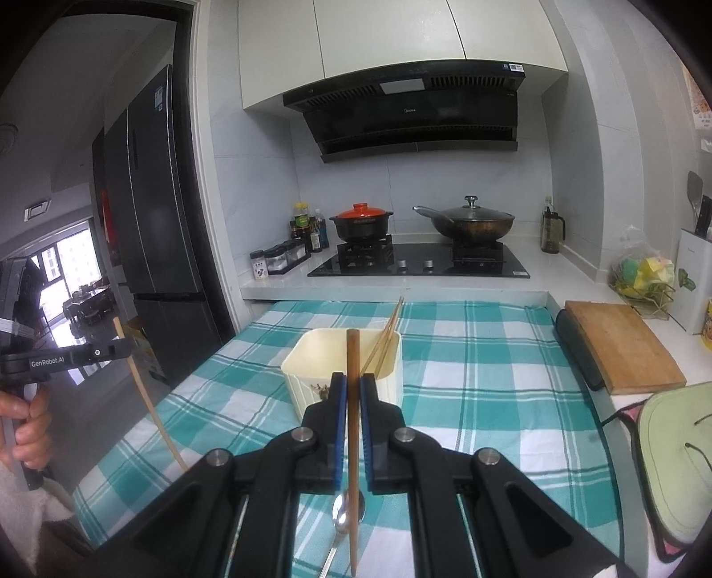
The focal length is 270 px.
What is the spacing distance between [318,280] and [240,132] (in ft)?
2.296

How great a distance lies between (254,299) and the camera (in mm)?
964

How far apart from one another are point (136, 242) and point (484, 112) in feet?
5.573

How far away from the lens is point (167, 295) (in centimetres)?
111.0

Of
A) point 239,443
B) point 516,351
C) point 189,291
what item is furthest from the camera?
point 189,291

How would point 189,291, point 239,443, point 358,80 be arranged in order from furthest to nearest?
1. point 189,291
2. point 358,80
3. point 239,443

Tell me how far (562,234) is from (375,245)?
793 millimetres

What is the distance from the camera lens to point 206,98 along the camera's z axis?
2.137 feet

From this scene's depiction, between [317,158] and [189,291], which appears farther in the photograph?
[317,158]

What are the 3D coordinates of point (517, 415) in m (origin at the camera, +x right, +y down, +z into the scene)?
(0.267, 0.174, 0.354)

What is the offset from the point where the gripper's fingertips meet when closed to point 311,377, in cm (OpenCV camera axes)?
(-5.2, 5.4, 21.4)

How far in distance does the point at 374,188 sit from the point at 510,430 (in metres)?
1.162

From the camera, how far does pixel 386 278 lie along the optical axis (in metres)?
0.845

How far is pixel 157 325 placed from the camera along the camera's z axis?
4.166 ft

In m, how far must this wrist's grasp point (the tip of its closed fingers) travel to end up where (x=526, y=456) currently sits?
0.338

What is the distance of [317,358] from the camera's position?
454 mm

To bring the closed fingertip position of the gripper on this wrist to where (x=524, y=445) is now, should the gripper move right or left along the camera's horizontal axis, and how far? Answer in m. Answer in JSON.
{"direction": "right", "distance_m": 0.250}

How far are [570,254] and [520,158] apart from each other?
1.567ft

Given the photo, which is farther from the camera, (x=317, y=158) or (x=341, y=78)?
(x=317, y=158)

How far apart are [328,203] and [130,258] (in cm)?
116.0

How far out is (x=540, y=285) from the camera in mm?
646

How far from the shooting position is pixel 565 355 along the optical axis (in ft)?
1.476

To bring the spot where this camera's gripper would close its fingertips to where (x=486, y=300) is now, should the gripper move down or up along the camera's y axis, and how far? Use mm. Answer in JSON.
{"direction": "up", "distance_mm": 56}

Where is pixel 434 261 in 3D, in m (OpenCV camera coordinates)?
(0.296, -0.164, 0.928)

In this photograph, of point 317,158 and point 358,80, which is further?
point 317,158

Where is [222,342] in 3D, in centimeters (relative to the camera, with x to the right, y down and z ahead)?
(-53.9, 14.7, 105.4)

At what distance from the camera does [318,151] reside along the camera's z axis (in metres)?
1.206
